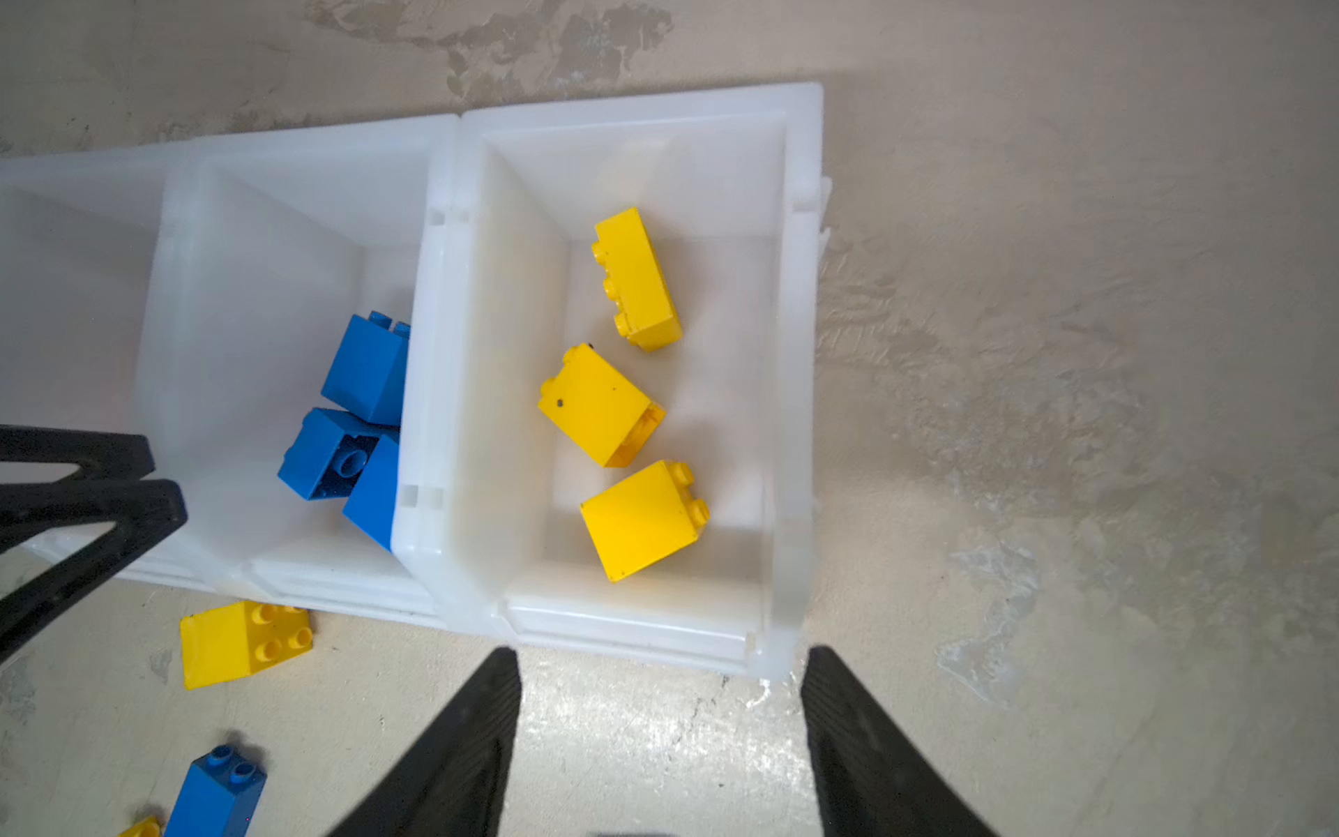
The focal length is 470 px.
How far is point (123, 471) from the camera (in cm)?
16.3
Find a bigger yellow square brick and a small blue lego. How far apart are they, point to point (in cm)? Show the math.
Bigger yellow square brick: at (644, 518), depth ≈ 18.2 cm
Small blue lego: at (365, 381), depth ≈ 21.2 cm
Difference in the image plane ≈ 13.7 cm
Depth difference = 21.2 - 18.2 = 3.0 cm
Distance = sqrt(difference in the image plane^2 + depth difference^2) = sqrt(13.7^2 + 3.0^2) = 14.0 cm
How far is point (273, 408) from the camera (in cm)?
21.3
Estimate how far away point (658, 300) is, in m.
0.19
